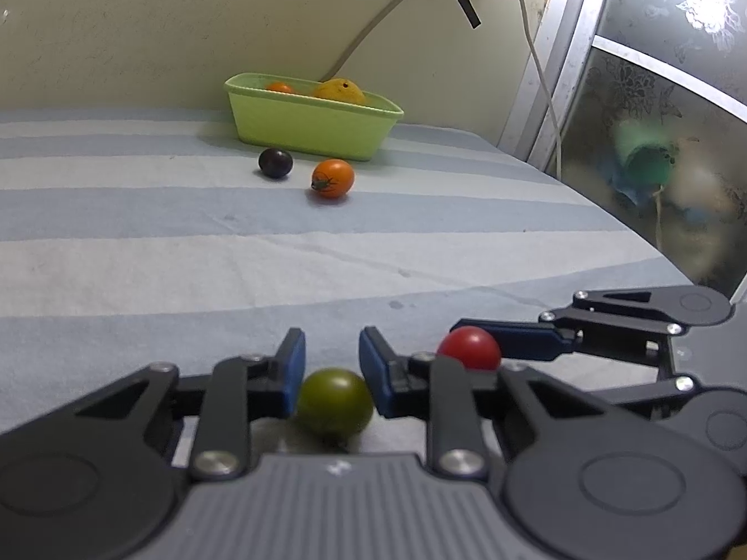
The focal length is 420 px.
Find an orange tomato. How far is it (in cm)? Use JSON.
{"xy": [333, 177], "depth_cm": 29.6}
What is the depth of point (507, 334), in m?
0.175
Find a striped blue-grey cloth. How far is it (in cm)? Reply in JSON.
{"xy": [57, 252], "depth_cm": 18.3}
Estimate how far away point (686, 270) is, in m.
0.496
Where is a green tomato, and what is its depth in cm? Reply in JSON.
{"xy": [333, 398], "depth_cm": 13.1}
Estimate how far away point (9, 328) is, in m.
0.134
